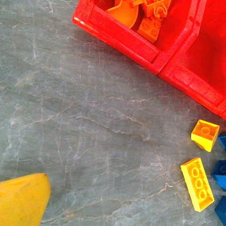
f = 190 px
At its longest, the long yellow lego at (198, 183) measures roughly 6.8 centimeters.
